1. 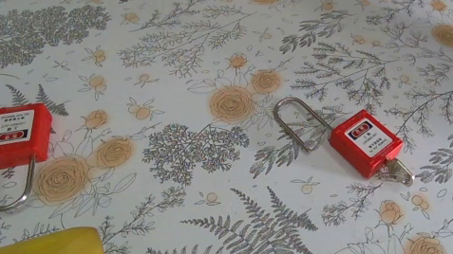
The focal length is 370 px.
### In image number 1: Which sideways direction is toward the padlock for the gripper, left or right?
left

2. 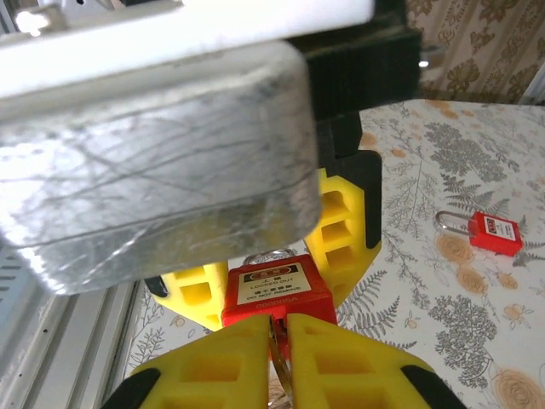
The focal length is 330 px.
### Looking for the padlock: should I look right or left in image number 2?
right

